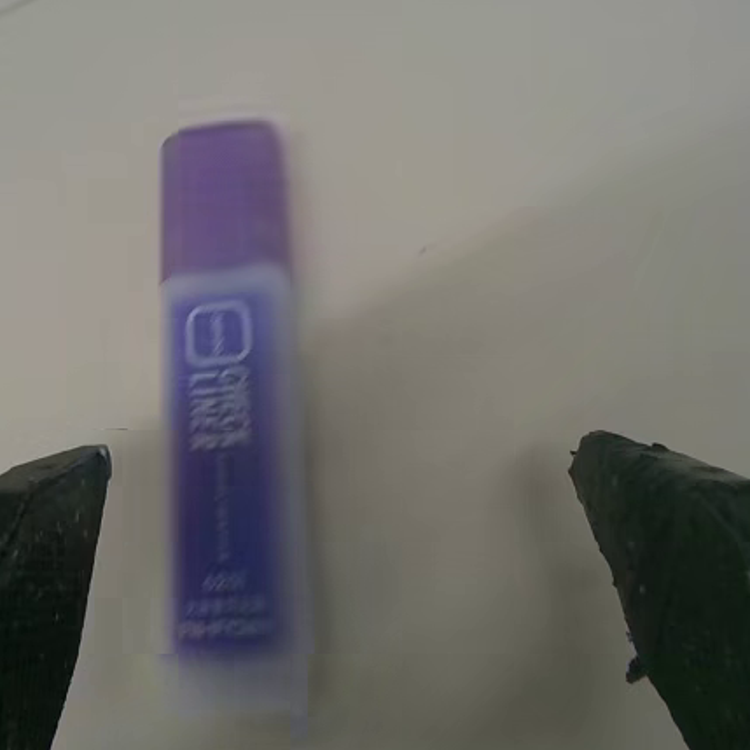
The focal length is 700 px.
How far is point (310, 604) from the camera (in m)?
0.123
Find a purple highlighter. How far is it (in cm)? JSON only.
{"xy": [242, 604], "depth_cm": 11.4}
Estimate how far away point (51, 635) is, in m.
0.077
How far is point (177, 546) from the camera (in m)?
0.120
